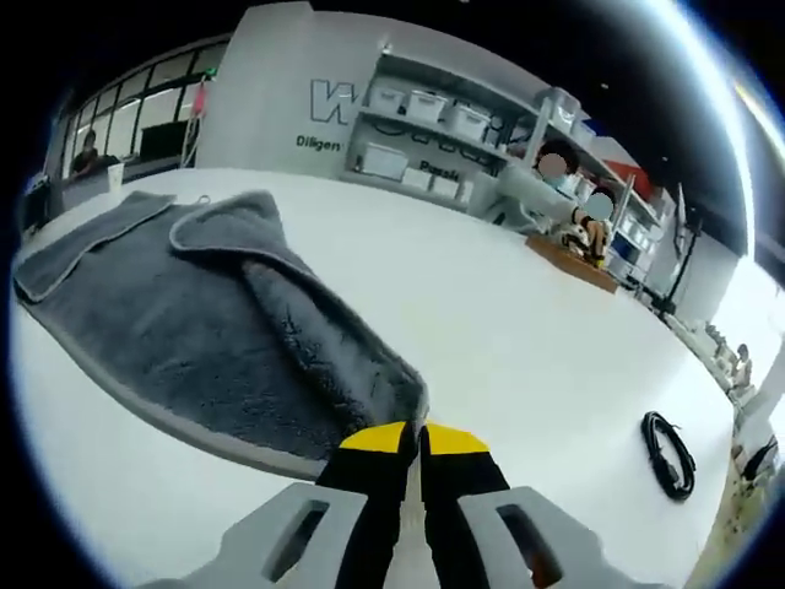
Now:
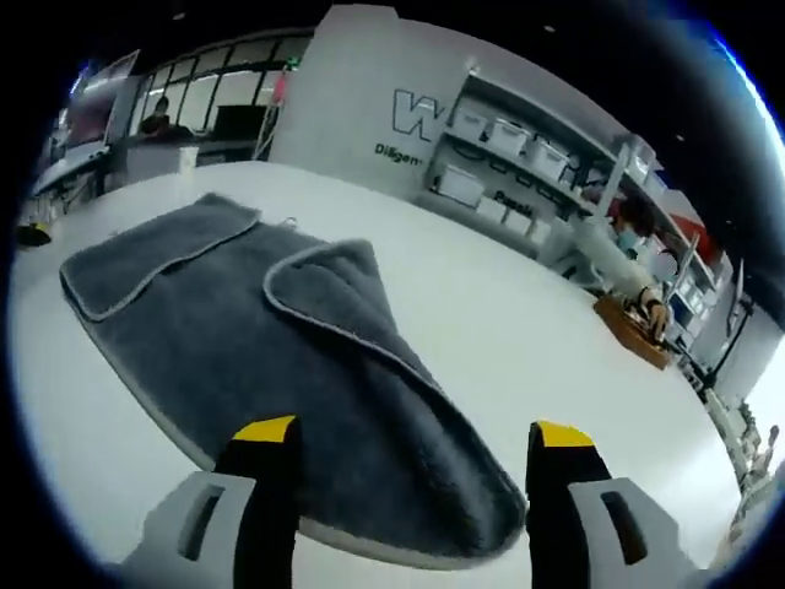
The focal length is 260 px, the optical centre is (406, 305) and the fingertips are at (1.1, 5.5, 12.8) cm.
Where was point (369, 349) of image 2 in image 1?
[251, 254]
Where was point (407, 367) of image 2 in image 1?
[285, 260]
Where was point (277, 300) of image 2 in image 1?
[180, 244]
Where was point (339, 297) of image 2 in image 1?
[236, 232]
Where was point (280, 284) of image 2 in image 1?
[183, 233]
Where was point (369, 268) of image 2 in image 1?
[269, 212]
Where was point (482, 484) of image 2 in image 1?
[377, 375]
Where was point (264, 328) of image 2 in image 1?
[174, 271]
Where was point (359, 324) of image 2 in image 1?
[249, 241]
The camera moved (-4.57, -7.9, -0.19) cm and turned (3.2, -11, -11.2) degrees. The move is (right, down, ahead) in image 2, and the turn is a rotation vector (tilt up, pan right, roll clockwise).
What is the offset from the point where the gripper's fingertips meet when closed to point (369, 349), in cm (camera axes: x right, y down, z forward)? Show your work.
Same point in image 1: (251, 254)
Lens distortion: too large to triangulate
Depth ≈ 19.9 cm
Right of the camera = (x - centre x) * depth / focal length = (369 - 406) * 19.9 / 260 = -2.8 cm
Down from the camera = (y - centre y) * depth / focal length = (349 - 305) * 19.9 / 260 = 3.4 cm
Offset = (right, down, depth) - fingertips = (-2.8, 3.4, 19.9) - (1.1, 5.5, 12.8) = (-3.9, -2.1, 7.1) cm
Would closing now pinch that exact spot? no
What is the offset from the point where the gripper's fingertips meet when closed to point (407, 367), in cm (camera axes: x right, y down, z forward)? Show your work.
Same point in image 1: (285, 260)
Lens distortion: small
Without the rotation = (285, 260) rotated by (-3.2, 11, 11.2) degrees = (351, 261)
Shift in y = 261 - 367 = -106 px
Pixels from centre = 261 - 305 = -44 px
Depth = (focal length * move down - pixels from centre * move ahead) / shift = (260 * (-7.9) - (-44) * (-0.19)) / (-106) = (-2054 - 8.36) / (-106) = -2062.36 / (-106) = 19.5 cm
Right of the camera = (x - centre x) * depth / focal length = (407 - 406) * 19.5 / 260 = 0.1 cm
Down from the camera = (y - centre y) * depth / focal length = (367 - 305) * 19.5 / 260 = 4.7 cm
Offset = (right, down, depth) - fingertips = (0.1, 4.7, 19.5) - (1.1, 5.5, 12.8) = (-1.0, -0.8, 6.7) cm
Would closing now pinch that exact spot? no
